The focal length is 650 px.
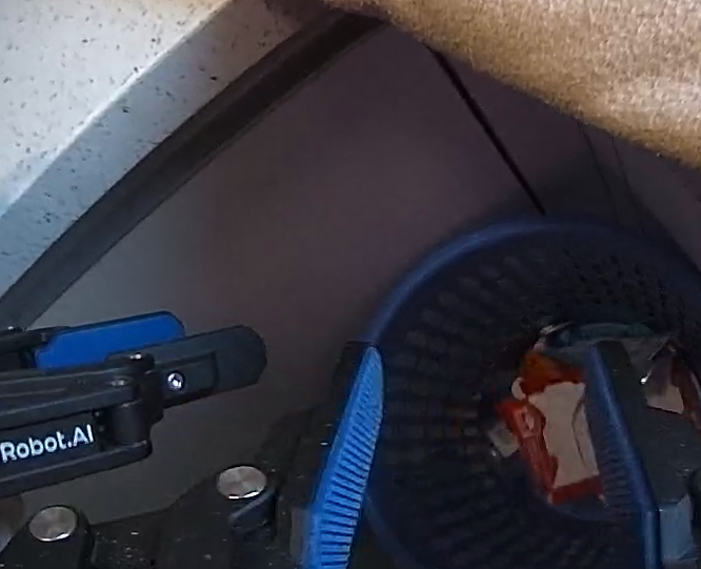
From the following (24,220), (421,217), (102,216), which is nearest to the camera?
(24,220)

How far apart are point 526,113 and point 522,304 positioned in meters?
0.179

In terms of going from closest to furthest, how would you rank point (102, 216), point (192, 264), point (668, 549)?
1. point (668, 549)
2. point (102, 216)
3. point (192, 264)

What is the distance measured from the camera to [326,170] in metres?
0.323

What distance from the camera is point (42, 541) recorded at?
0.077 meters

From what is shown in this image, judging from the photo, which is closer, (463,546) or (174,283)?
(174,283)

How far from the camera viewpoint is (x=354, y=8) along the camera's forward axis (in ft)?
0.520

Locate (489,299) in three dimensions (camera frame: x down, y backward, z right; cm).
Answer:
(1.1, -45.9, 9.9)

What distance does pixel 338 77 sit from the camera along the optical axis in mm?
275

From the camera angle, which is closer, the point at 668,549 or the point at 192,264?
the point at 668,549

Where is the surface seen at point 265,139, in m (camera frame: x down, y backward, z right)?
(-0.064, -0.288, -0.039)

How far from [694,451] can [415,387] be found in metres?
0.383

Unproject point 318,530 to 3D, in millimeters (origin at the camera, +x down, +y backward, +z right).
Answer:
(31, -79, -5)

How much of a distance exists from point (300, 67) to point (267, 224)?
0.328ft

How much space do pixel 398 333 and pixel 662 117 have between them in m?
0.329

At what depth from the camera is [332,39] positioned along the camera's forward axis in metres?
0.255

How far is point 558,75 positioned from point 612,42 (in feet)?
0.044

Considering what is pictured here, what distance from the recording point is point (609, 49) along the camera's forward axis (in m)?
0.113

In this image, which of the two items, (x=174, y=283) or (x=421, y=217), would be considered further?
(x=421, y=217)

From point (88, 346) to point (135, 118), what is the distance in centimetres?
8.4

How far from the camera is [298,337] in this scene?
1.469 feet

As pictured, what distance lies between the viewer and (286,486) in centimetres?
8.6

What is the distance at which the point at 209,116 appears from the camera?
0.869 feet
